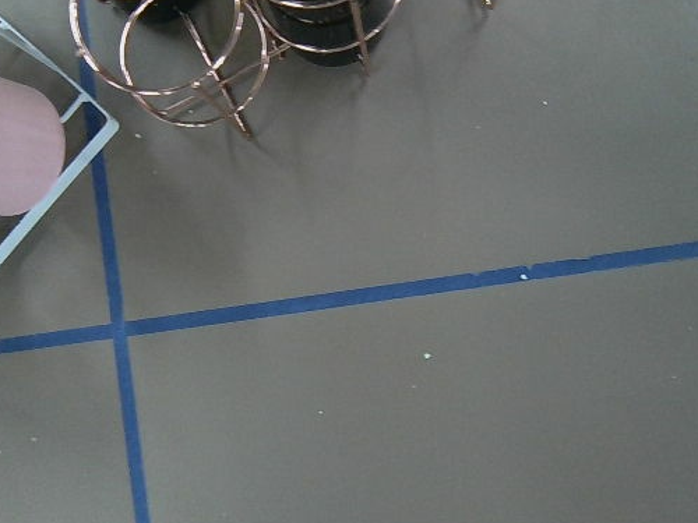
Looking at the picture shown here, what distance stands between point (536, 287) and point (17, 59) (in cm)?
37.9

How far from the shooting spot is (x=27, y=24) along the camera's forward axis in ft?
1.444

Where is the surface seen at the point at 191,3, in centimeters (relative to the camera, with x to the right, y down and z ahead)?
(-10.4, -17.1, 42.5)

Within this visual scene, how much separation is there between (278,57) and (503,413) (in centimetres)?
26.9

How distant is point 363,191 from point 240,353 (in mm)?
131

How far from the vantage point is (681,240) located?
40.3cm

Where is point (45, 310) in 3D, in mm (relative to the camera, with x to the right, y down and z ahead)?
(-203, 33, 428)

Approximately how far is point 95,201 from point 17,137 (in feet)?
0.323

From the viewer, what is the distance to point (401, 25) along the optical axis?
42.2cm

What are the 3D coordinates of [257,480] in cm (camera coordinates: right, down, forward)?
(-5.8, 13.9, 41.2)

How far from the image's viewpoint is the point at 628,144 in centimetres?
40.8

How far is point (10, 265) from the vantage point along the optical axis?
432 millimetres

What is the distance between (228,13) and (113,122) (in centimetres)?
10.5

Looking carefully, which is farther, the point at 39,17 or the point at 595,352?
the point at 39,17

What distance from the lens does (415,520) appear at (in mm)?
404

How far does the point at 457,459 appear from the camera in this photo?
15.92 inches

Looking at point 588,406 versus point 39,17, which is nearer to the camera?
point 588,406

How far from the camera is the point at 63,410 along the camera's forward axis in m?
0.424

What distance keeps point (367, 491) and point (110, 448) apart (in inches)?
6.66

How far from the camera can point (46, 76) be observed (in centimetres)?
43.6

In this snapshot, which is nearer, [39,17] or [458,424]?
[458,424]
